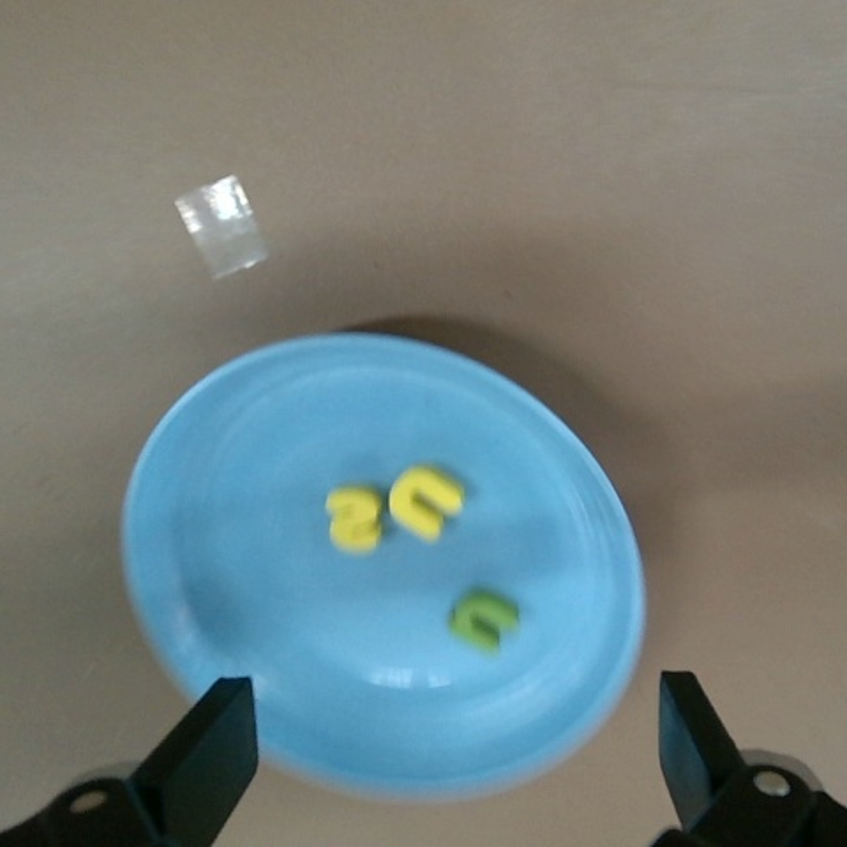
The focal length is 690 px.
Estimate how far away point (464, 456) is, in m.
0.250
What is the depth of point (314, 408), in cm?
24.8
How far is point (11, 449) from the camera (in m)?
0.278
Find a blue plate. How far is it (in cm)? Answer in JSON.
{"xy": [380, 704], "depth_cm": 29.3}
